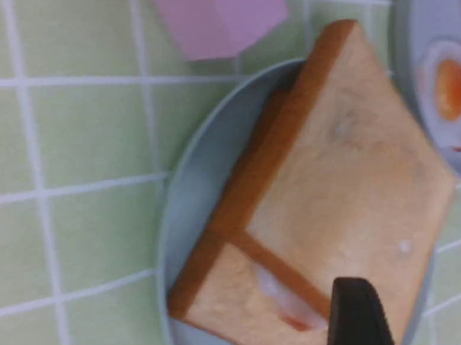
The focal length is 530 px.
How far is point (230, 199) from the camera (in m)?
0.21
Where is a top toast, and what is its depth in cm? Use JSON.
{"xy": [353, 167], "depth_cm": 22.5}
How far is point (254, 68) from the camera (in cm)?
24.4
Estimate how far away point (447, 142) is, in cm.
33.7
